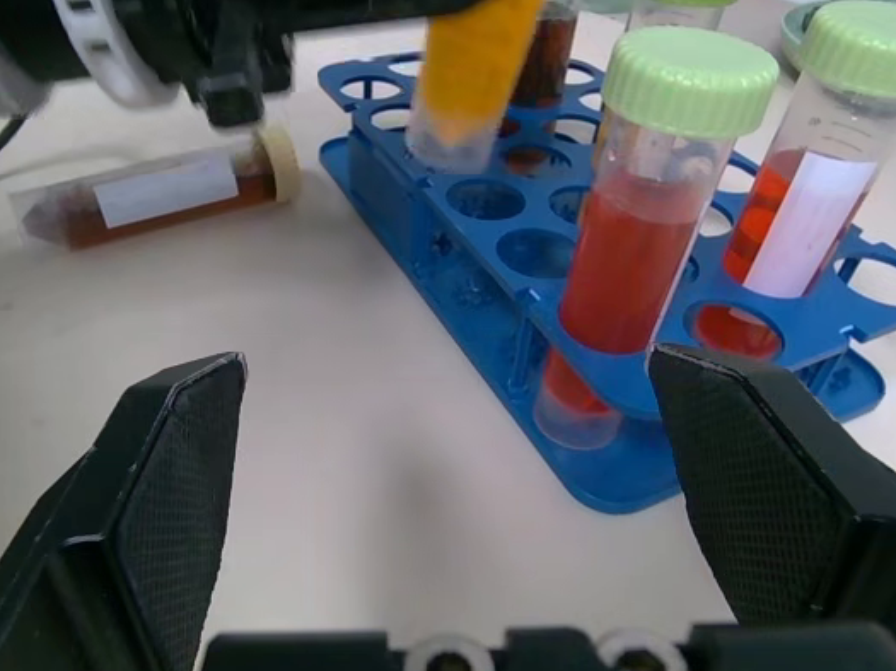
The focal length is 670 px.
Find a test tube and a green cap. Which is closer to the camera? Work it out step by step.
Test tube: at (871, 53), depth ≈ 15.4 cm
Green cap: at (685, 82), depth ≈ 13.3 cm
Comparison: 13.3 < 15.4
Closer to the camera: green cap
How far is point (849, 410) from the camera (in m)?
0.22
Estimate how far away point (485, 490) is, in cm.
19.9
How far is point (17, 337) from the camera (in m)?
0.24
